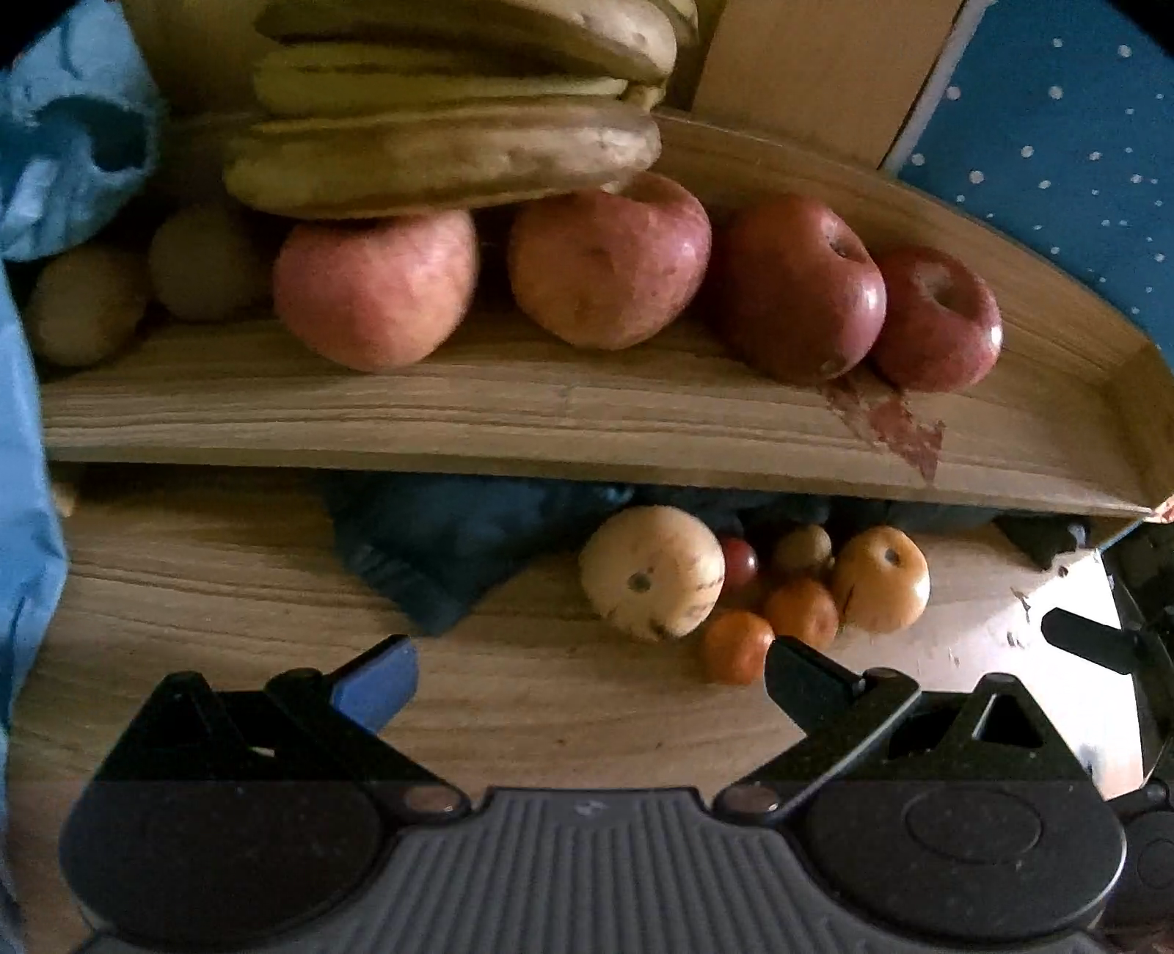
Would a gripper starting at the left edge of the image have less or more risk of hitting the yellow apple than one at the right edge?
less

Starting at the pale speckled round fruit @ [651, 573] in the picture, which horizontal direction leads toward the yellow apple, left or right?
right

